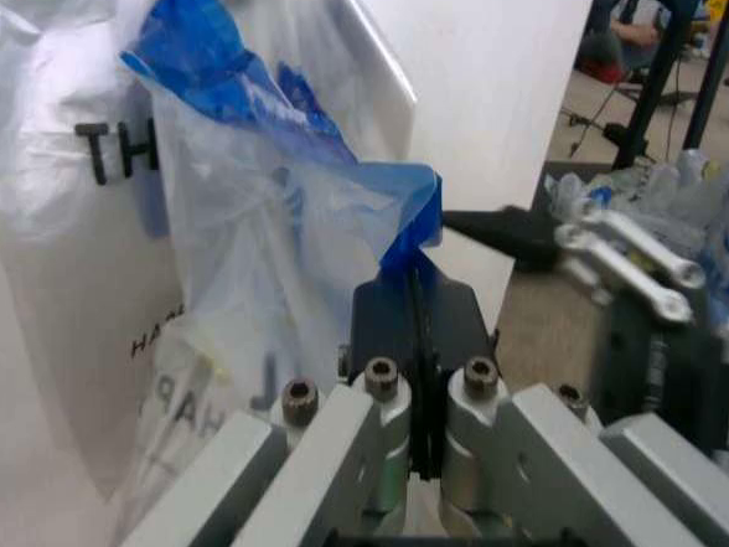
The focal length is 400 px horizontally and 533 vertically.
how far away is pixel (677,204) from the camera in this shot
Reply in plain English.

The camera sees pixel (677,204) at a depth of 0.983 meters.

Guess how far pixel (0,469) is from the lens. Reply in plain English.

In this image, the depth of pixel (0,469) is roughly 0.360 meters.

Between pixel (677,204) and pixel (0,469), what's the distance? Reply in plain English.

Between pixel (677,204) and pixel (0,469), the distance is 1.290 meters.

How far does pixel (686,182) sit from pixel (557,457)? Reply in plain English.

The real-world distance between pixel (557,457) and pixel (686,182) is approximately 1.243 meters.

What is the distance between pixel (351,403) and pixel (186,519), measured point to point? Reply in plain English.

Straight-line distance, pixel (351,403) to pixel (186,519): 0.031 meters.

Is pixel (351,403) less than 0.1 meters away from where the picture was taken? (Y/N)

Y

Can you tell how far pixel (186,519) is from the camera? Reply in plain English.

The distance from the camera to pixel (186,519) is 0.062 meters.

